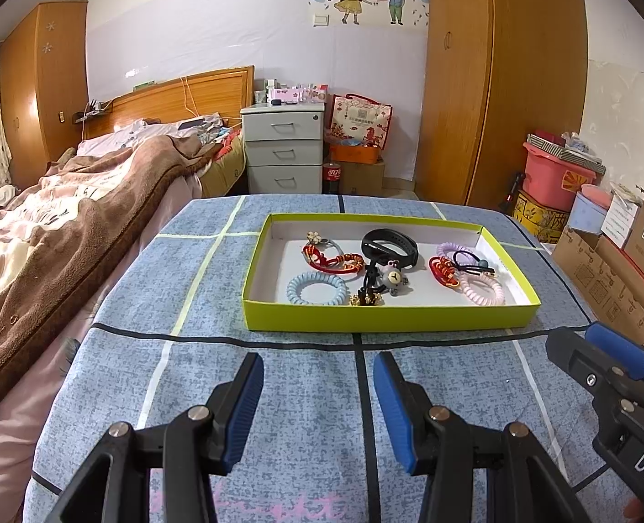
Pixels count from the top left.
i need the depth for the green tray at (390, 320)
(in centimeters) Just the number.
21.2
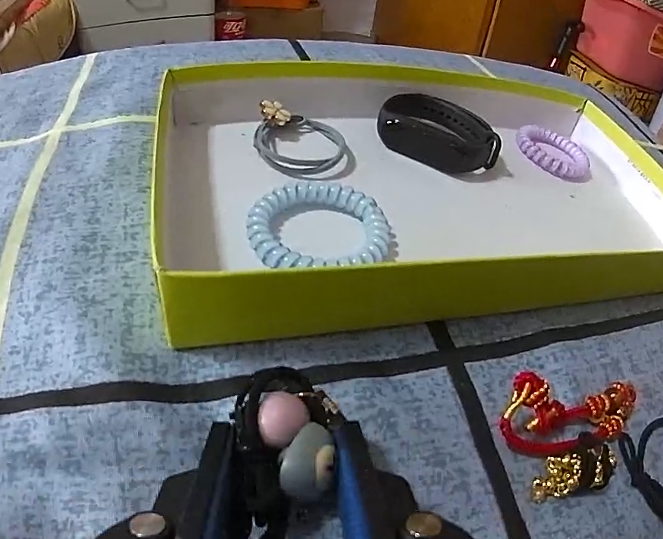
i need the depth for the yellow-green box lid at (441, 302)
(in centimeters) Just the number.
15.0
